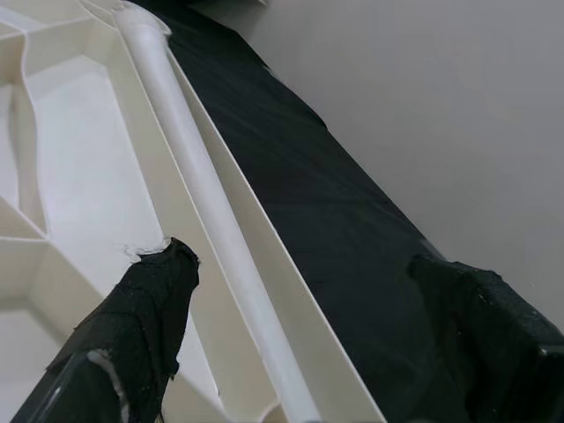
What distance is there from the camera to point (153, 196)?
0.210 meters

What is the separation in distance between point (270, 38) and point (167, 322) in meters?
0.783

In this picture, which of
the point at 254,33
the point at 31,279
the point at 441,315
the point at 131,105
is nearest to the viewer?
the point at 441,315

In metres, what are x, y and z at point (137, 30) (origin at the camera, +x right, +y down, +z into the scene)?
(-0.116, -0.140, 0.275)

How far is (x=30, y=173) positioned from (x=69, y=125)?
0.049m

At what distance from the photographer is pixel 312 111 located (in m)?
0.713

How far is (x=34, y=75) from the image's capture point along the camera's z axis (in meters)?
0.215

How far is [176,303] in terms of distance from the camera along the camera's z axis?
0.084 meters

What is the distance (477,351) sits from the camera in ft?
0.244

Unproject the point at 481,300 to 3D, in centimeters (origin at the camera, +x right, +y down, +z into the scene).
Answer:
(4.1, 1.9, 7.6)

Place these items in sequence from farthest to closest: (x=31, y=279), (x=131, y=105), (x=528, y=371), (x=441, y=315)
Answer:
(x=131, y=105) → (x=31, y=279) → (x=441, y=315) → (x=528, y=371)

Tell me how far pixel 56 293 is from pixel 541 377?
15.4 centimetres

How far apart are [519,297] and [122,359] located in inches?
3.11

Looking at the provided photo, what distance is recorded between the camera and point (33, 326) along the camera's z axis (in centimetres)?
13.1

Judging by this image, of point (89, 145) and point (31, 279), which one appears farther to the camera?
point (89, 145)

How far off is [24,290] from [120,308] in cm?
9.7

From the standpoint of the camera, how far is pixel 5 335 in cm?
12.2

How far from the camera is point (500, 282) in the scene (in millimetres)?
80

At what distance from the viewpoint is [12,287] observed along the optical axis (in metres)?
0.131

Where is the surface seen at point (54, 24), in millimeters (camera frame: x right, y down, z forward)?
(-166, -133, 252)

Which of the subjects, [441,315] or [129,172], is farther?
[129,172]

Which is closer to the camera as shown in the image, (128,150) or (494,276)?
(494,276)

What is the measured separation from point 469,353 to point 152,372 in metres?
0.066
